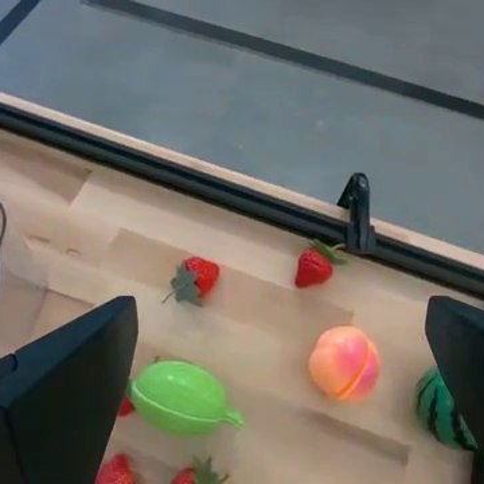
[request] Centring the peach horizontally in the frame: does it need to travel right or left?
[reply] Left
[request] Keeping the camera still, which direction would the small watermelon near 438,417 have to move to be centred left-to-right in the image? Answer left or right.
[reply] Left
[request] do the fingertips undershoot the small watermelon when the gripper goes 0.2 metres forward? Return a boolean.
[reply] False
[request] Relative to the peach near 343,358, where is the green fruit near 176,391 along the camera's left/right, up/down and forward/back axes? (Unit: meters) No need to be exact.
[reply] Left by 0.12 metres, down by 0.02 metres and back by 0.01 metres
